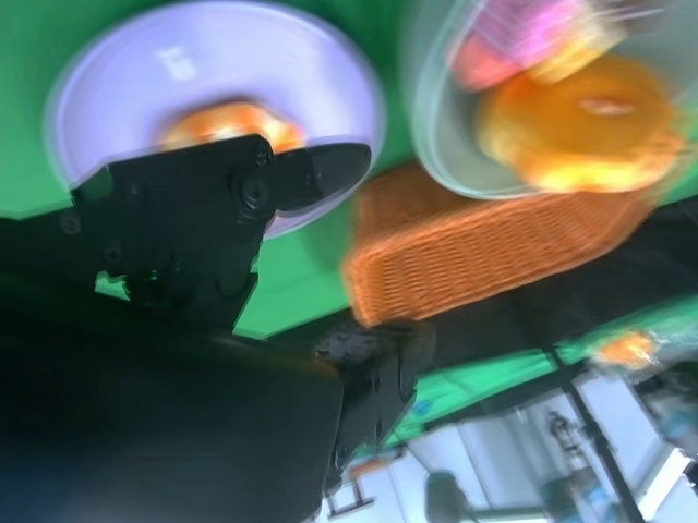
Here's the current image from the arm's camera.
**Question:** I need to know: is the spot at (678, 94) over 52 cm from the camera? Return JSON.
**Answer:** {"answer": false}

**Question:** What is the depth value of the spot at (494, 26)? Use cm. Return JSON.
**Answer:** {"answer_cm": 21.5}

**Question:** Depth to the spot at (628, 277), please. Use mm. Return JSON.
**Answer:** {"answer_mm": 933}

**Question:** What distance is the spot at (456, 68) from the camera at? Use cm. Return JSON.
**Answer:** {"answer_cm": 24.8}

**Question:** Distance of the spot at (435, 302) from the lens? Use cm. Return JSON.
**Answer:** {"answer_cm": 45.3}

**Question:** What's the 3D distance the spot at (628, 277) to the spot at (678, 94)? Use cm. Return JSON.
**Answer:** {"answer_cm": 82.4}

